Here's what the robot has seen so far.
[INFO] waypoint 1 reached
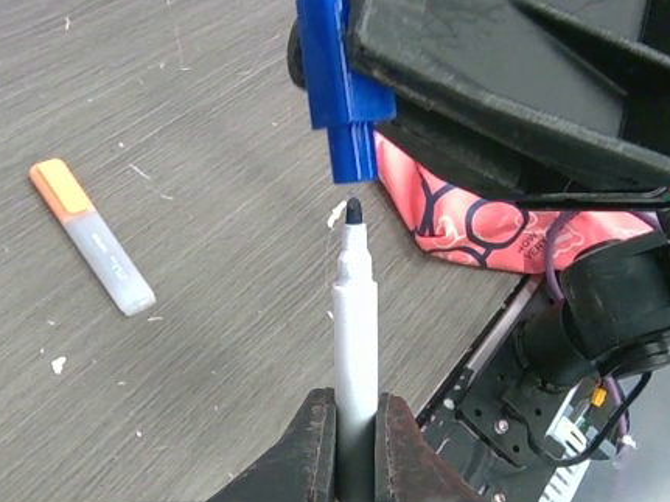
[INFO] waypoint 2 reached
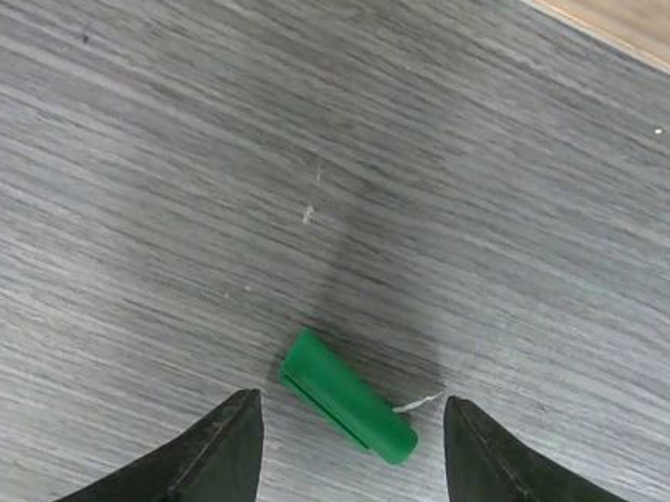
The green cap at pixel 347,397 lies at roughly 6 in from the camera.
